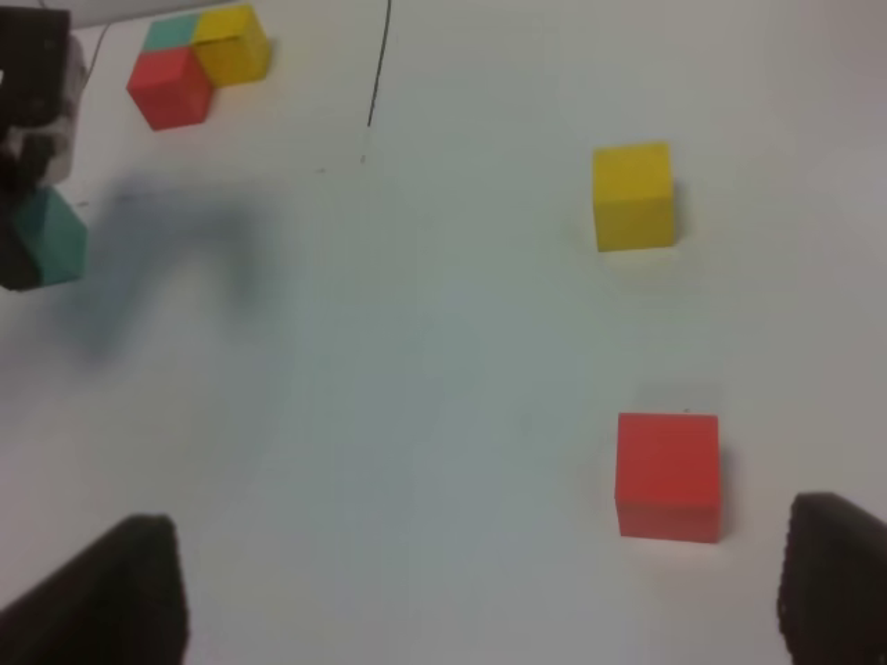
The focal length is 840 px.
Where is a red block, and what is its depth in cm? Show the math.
Location: (668, 473)
Edge pixels: (669, 413), (669, 539)
Size in pixels = 539 − 413 = 126 px
Real size ≈ 5.0 cm
Distance from the camera = focal length × real size / size in pixels = 840 × 5.0 / 126 = 33.3 cm
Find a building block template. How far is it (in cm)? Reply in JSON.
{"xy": [194, 57], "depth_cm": 55.0}
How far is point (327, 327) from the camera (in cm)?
43.2
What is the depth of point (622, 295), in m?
0.409
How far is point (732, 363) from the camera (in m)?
0.376
